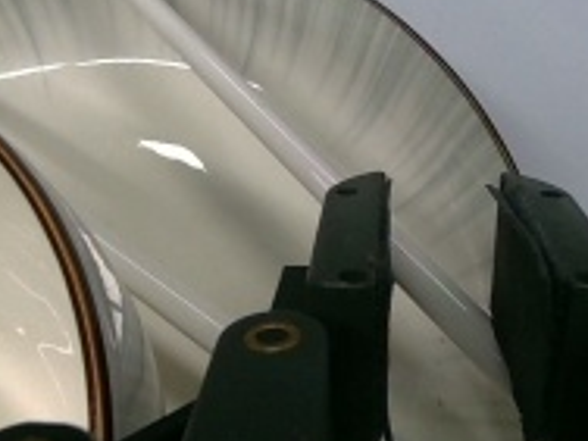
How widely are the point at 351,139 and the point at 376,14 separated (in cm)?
2.6

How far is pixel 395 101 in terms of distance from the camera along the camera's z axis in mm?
135

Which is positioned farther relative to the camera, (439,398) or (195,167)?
(195,167)

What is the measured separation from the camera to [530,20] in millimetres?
164

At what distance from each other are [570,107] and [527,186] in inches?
2.80

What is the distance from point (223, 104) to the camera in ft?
0.509

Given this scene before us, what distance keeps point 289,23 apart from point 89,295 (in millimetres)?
89

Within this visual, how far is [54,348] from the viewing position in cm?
12.3

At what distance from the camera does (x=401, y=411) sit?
12.4 cm

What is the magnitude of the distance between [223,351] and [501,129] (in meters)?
0.108

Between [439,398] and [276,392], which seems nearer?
[276,392]

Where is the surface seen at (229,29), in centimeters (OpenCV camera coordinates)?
(-1.4, -4.2, 15.3)

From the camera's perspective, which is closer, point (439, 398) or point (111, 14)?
point (439, 398)

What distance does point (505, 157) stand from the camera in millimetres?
110

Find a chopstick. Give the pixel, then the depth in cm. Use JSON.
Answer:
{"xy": [223, 92], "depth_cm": 15.4}

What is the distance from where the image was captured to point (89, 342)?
0.244 feet

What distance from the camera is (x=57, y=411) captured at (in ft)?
0.406

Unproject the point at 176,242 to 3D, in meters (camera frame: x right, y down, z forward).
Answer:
(-0.024, 0.005, 0.150)
